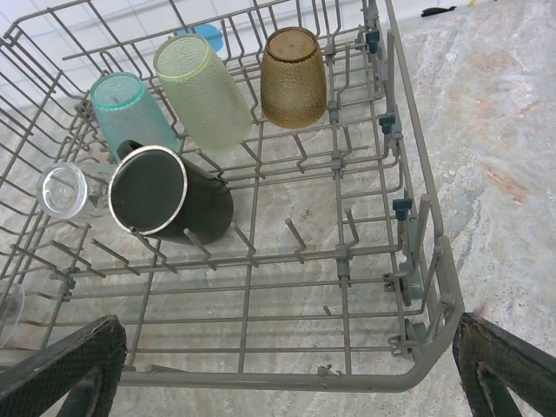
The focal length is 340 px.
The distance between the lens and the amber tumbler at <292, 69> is 31 cm.
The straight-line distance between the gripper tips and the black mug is 22 cm.
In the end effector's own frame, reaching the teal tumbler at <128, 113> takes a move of 16 cm left, 1 cm up and 28 cm forward.
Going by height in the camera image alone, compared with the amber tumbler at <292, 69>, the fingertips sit lower.
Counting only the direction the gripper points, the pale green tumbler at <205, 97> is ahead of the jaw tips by 28 cm.
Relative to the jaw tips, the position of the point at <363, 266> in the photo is higher.
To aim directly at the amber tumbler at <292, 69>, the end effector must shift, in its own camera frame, up.
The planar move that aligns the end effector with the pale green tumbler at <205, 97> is 8 cm left and 2 cm up.
